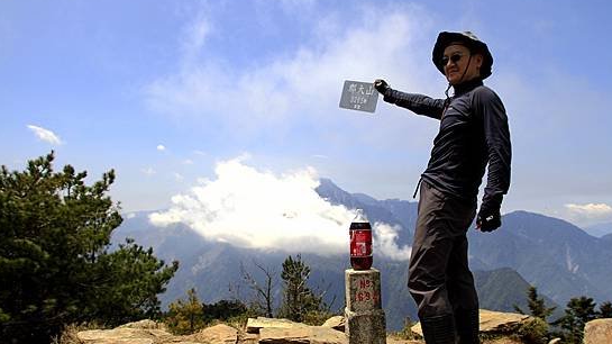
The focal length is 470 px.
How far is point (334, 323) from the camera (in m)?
7.38
